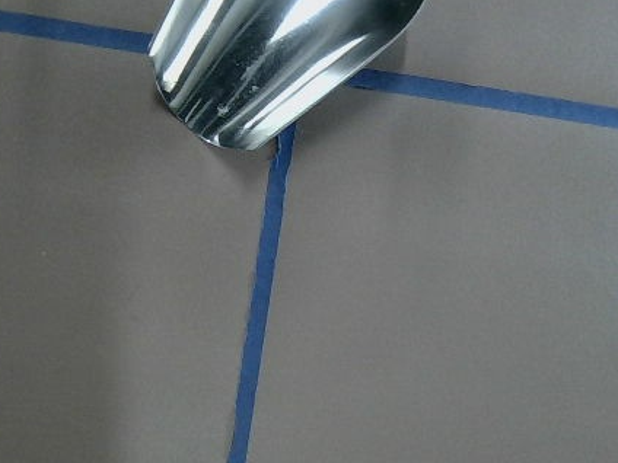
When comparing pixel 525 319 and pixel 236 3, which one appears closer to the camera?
pixel 236 3

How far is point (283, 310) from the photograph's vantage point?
0.350 metres

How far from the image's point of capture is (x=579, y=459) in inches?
14.64

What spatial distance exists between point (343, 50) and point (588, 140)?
0.141m

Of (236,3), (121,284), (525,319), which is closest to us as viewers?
(236,3)

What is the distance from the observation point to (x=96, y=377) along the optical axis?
34.0 cm

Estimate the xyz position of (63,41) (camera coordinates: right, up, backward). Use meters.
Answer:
(-0.121, 0.094, -0.331)

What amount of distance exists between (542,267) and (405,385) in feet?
0.312

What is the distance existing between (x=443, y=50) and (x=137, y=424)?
24.9 cm

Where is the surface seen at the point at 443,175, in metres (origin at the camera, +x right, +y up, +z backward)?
(0.069, 0.029, -0.356)

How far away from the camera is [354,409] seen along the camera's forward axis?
1.170 ft

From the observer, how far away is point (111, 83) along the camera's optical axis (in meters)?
0.335

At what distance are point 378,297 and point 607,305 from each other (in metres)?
0.123

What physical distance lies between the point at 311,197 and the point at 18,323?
16.4cm

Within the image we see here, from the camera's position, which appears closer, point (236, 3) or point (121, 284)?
point (236, 3)

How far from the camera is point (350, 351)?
35.5 centimetres

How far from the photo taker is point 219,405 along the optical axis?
1.143 feet

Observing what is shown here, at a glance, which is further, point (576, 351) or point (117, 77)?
point (576, 351)

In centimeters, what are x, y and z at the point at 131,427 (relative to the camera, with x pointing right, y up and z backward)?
(-9.3, -10.3, -34.3)

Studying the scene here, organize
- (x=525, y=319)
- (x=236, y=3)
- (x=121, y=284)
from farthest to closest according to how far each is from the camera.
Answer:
1. (x=525, y=319)
2. (x=121, y=284)
3. (x=236, y=3)

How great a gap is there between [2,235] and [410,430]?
9.30 inches

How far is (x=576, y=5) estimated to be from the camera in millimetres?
360

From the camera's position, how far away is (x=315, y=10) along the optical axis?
32.1cm
